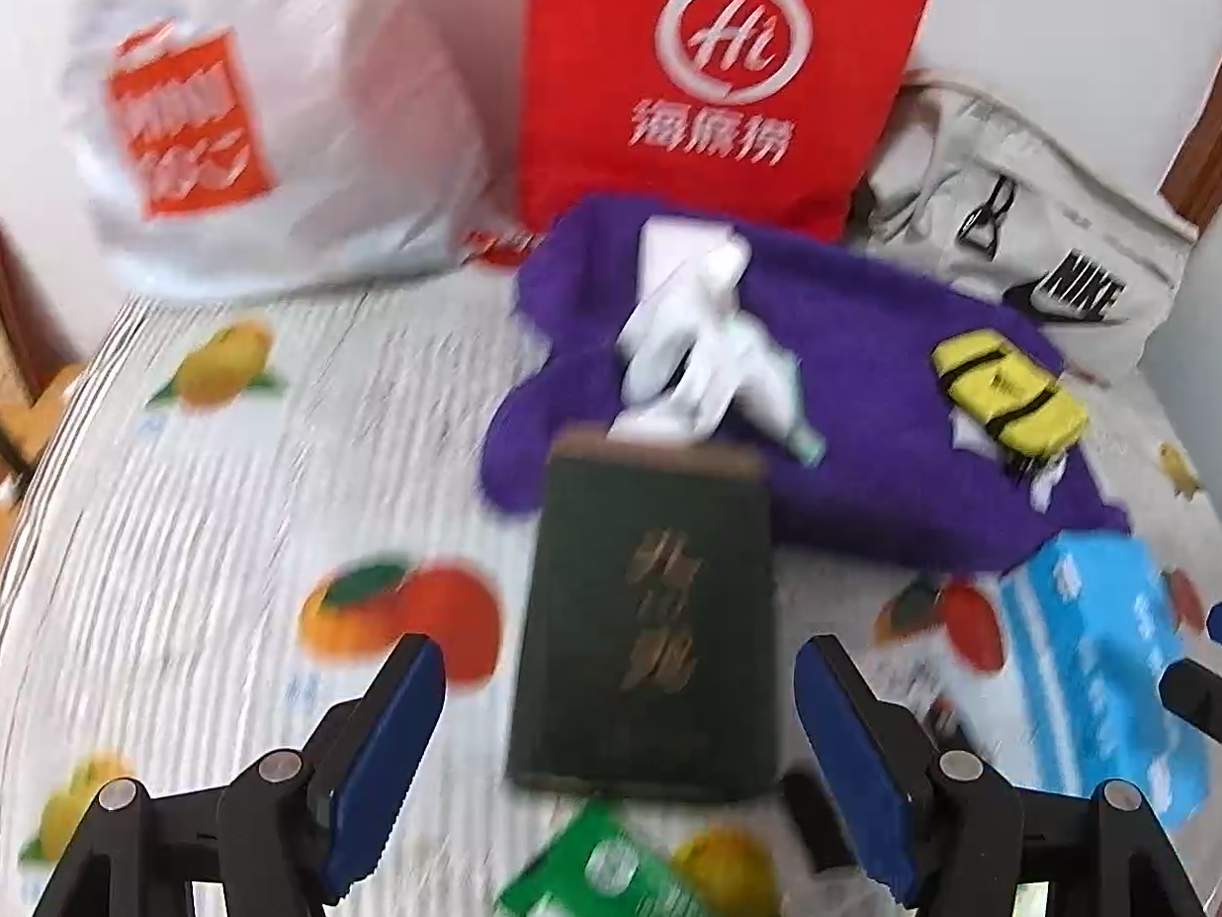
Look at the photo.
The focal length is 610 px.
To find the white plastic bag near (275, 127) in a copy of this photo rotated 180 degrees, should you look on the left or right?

right

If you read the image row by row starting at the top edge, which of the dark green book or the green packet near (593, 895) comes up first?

the dark green book

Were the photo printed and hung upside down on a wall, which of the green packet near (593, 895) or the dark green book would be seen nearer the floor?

the dark green book

